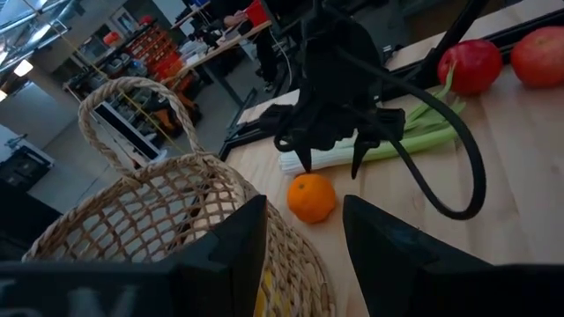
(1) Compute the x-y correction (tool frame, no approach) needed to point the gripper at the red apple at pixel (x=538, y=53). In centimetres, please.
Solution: 31.8 cm to the right, 6.2 cm up
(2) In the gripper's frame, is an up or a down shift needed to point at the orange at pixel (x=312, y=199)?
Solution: Down
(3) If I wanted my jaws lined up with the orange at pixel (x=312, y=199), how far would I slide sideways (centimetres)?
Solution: 3.1 cm to the right
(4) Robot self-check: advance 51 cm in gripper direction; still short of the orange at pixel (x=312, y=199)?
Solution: No
